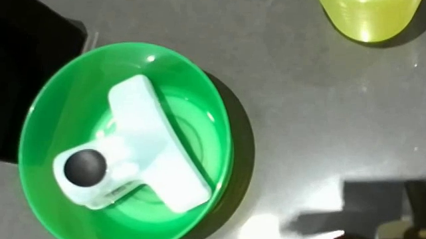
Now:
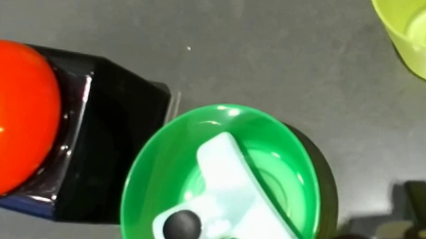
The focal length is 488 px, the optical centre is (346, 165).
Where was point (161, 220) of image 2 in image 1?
[63, 158]
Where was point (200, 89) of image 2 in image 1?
[119, 30]
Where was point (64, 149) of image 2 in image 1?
out of view
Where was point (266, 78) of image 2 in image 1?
[190, 25]
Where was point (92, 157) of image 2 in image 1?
out of view
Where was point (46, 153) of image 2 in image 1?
out of view
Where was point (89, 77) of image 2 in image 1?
out of view
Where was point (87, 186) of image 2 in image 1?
out of view
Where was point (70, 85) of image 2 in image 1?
out of view
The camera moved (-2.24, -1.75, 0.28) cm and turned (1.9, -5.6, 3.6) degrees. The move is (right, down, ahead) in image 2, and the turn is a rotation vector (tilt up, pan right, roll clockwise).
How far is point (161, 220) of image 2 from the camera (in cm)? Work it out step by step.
In image 1: (63, 158)
Lens distortion: small
Corrected for the turn = (63, 158) rotated by (-1.9, 5.6, -3.6) degrees = (124, 190)
Disparity in x = 124 - 161 = -37 px
Pixels from centre = 124 - 346 = -222 px
Depth = (focal length * move right - pixels from centre * move ahead) / disparity = (488 * (-2.24) - (-222) * 0.28) / (-37) = (-1093.12 - (-62.16)) / (-37) = -1030.96 / (-37) = 27.9 cm
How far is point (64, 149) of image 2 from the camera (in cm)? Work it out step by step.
In image 1: out of view, so can't triangulate
Estimated depth: about 26.8 cm
